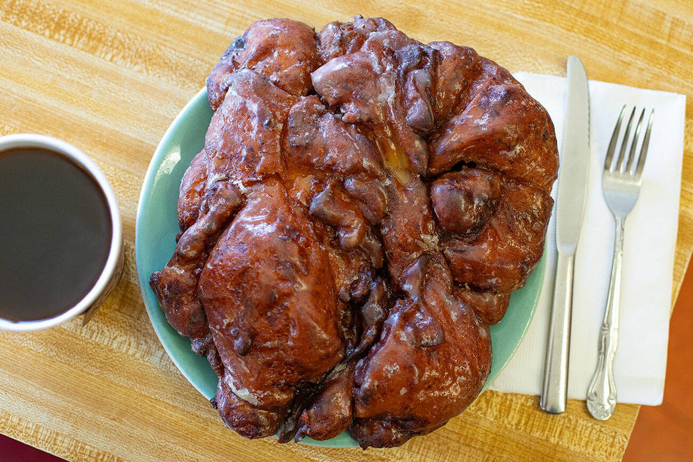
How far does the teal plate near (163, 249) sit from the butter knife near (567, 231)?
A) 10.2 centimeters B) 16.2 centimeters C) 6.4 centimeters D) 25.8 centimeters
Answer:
D
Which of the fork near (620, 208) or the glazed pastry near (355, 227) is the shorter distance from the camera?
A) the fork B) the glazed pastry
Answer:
B
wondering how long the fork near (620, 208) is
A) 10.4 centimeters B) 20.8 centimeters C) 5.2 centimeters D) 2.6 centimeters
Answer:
B
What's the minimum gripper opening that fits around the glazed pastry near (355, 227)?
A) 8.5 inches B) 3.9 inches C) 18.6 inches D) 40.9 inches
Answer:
A
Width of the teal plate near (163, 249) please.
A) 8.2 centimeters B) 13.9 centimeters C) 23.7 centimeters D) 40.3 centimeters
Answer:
C
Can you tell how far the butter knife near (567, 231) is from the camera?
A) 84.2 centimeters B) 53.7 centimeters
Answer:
B
